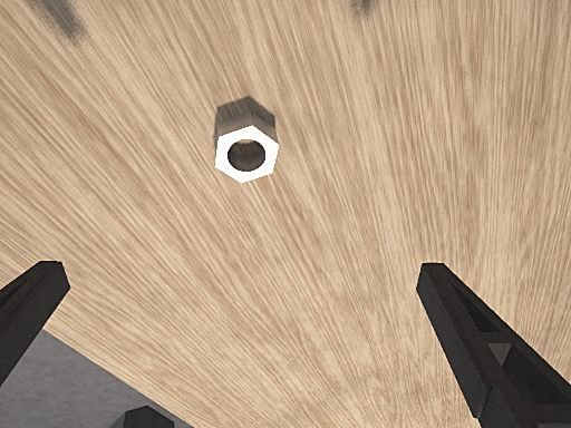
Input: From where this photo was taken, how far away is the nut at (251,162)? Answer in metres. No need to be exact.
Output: Approximately 0.18 metres.
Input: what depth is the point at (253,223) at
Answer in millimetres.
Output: The camera is 212 millimetres from the point at (253,223).
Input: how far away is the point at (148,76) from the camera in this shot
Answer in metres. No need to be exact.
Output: Estimated at 0.15 metres.
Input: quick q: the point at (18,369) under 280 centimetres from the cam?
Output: Yes.
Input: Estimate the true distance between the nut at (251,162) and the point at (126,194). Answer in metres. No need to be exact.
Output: It comes to 0.06 metres.
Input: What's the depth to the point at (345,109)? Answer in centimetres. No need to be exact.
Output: I'd say 17 centimetres.
